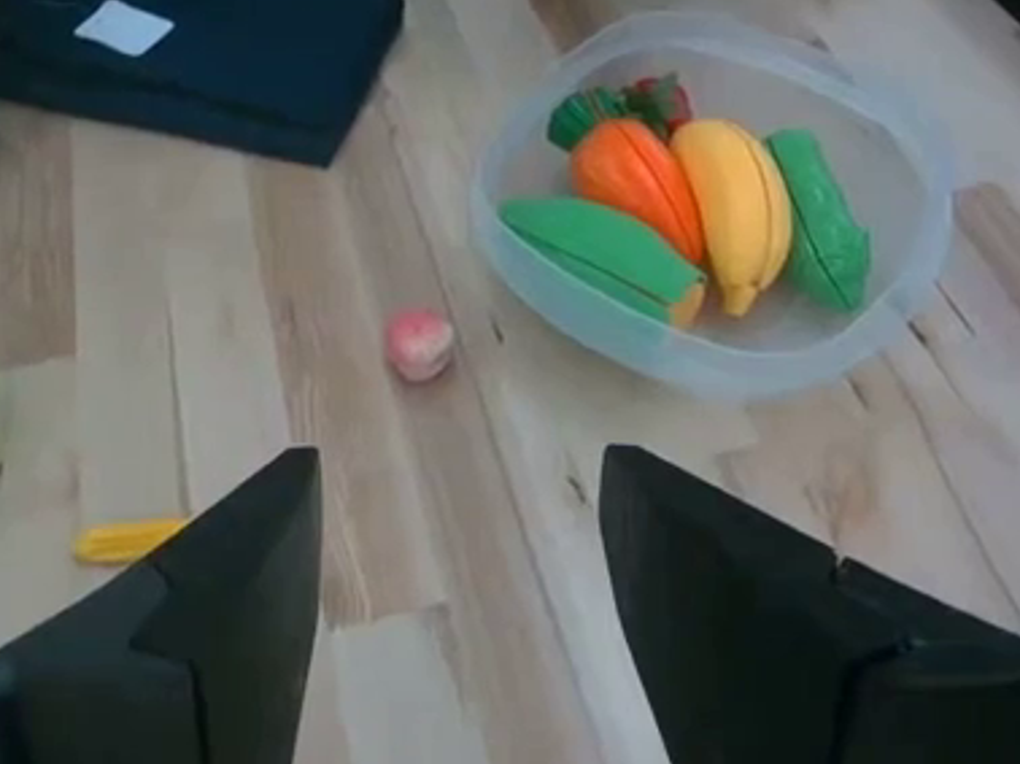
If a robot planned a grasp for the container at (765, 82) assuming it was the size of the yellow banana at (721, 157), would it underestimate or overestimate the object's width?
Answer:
Underestimate.
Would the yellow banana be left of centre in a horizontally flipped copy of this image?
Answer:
Yes.
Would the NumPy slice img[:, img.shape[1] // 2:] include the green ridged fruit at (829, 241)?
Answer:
Yes.
